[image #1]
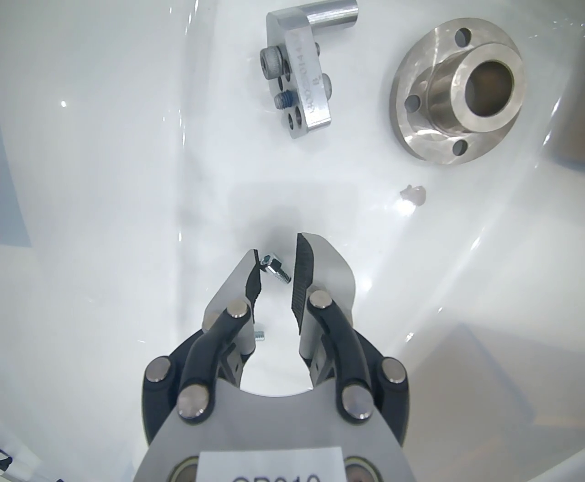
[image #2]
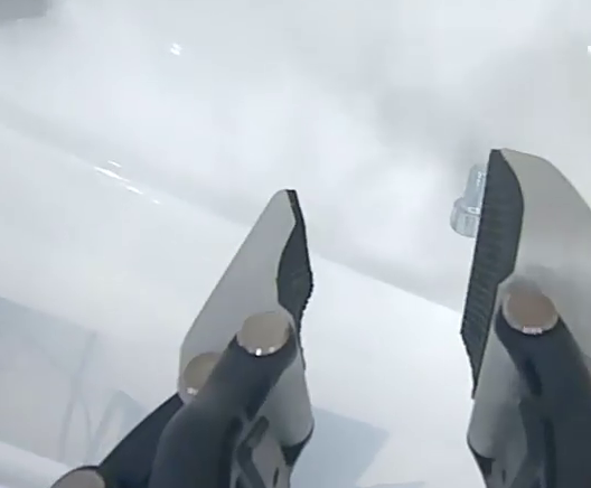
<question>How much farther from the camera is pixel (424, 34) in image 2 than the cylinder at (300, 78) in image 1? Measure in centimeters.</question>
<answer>7cm</answer>
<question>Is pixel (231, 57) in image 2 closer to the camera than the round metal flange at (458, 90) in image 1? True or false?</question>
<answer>False</answer>
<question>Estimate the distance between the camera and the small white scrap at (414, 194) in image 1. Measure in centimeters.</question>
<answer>12cm</answer>
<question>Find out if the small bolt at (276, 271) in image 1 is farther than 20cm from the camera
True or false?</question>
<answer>False</answer>
